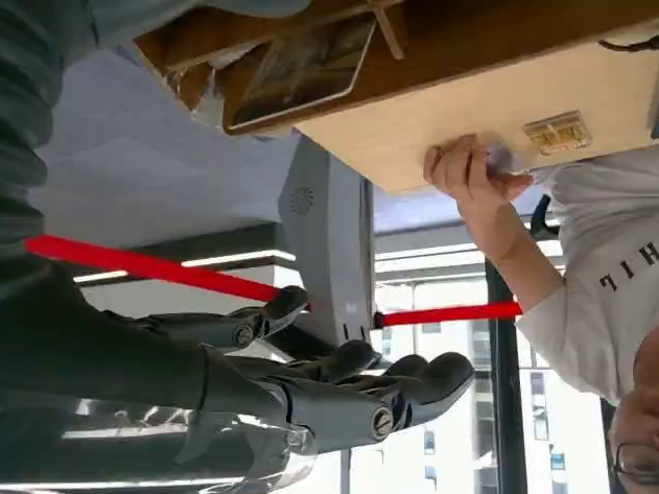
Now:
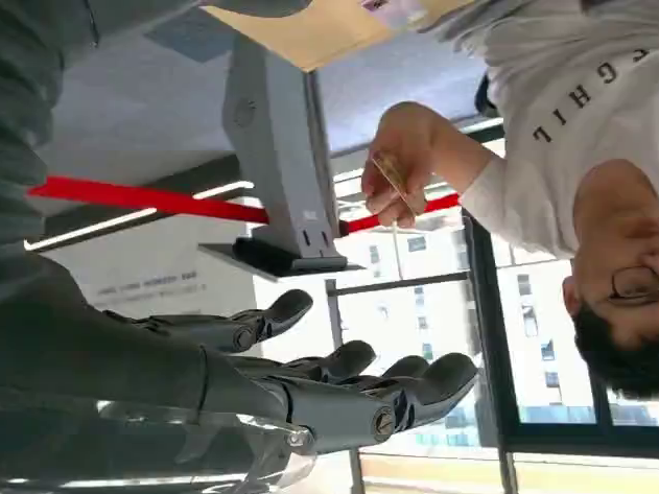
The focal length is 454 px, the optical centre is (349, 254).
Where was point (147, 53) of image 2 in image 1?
[213, 128]
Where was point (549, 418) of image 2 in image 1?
out of view
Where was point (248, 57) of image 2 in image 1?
[312, 150]
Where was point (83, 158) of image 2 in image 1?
[129, 209]
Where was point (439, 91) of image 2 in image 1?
hidden
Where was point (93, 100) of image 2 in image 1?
[153, 162]
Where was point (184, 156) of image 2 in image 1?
[224, 219]
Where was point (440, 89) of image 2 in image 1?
hidden
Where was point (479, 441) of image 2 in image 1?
out of view
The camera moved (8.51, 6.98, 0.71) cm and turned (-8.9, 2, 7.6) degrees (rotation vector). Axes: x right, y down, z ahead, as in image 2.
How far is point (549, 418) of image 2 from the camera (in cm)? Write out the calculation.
In image 1: out of view, so can't triangulate
Depth ≈ 355.5 cm
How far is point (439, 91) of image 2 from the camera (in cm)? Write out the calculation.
In image 1: hidden, so can't triangulate
Depth ≈ 288.0 cm
